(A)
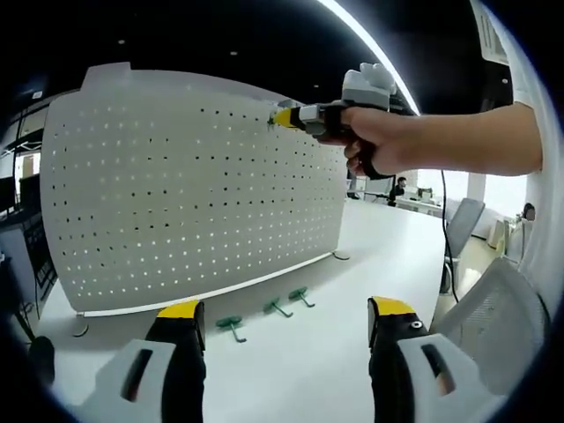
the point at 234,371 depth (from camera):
17 cm
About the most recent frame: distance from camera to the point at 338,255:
56 cm
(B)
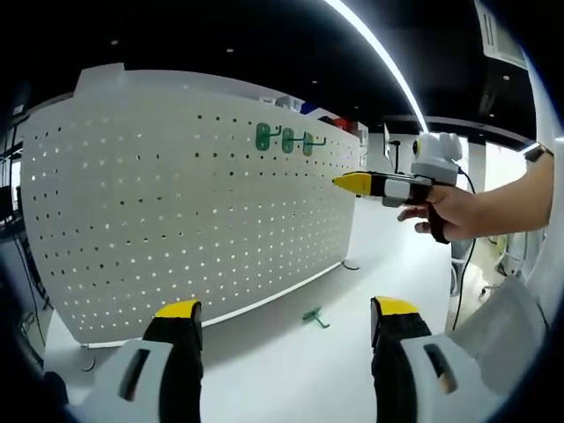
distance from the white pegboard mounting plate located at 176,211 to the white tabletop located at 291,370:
28 cm
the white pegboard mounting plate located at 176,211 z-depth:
21 cm
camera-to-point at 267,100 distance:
241 cm
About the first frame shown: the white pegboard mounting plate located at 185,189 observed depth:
26 cm
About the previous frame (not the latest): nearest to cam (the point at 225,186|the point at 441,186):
the point at 225,186
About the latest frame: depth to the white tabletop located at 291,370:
20 cm
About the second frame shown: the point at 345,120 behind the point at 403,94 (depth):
135 cm
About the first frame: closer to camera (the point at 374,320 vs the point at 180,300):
the point at 374,320
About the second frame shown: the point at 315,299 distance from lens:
38 cm
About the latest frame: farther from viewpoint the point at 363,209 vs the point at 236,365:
the point at 363,209
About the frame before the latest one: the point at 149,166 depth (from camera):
21 cm
